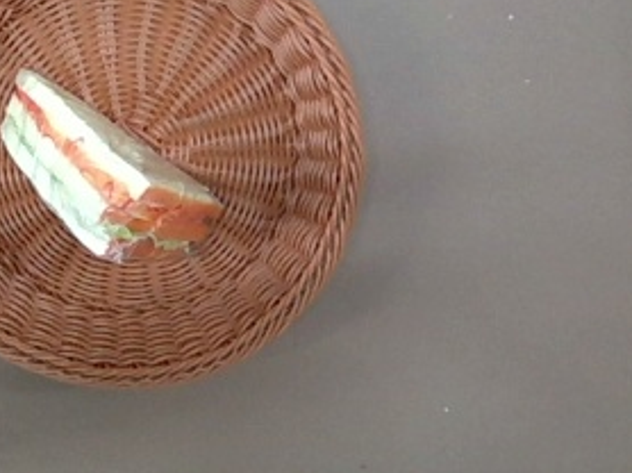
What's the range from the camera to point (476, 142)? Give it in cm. 59.8
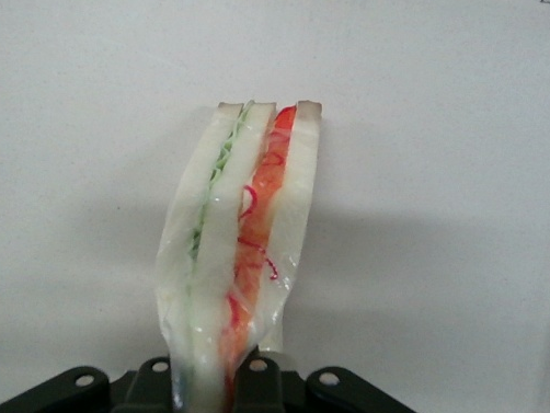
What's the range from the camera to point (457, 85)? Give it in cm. 21.8
